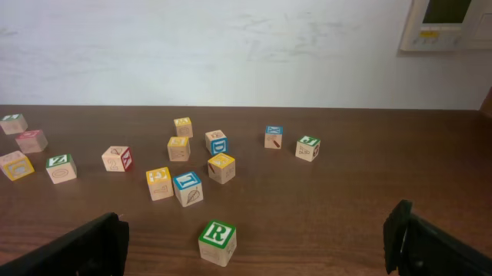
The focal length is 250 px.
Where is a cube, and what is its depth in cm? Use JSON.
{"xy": [221, 162], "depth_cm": 36.9}
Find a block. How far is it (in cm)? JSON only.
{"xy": [217, 241], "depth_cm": 25.1}
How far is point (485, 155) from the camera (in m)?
0.44
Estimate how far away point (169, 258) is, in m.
0.27
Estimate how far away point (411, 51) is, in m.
0.56
